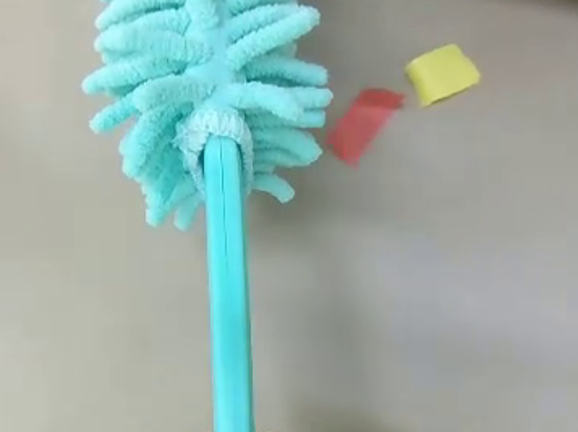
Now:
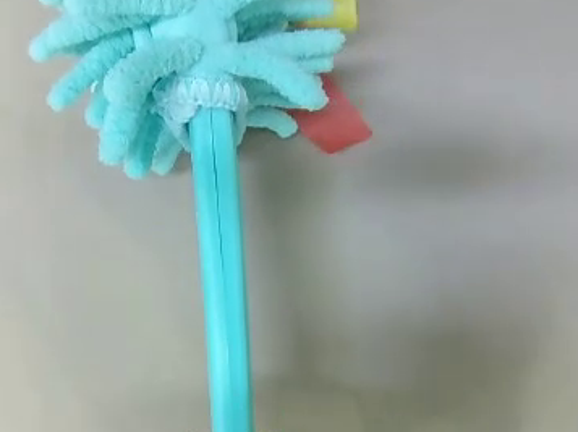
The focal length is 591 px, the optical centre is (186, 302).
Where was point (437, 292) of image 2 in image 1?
[521, 280]
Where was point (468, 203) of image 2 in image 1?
[561, 226]
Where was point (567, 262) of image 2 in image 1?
out of view
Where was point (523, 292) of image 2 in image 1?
out of view
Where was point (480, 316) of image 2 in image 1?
[545, 308]
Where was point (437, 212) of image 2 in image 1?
[538, 225]
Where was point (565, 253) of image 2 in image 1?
out of view
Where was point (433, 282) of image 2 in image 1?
[519, 272]
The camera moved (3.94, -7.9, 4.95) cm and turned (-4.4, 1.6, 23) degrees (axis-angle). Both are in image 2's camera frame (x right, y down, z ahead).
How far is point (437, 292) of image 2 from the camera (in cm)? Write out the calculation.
In image 1: (521, 280)
Lens distortion: too large to triangulate
Depth by eye ≈ 18.3 cm
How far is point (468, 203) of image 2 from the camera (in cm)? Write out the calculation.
In image 1: (561, 226)
Lens distortion: too large to triangulate
Depth by eye ≈ 17.3 cm
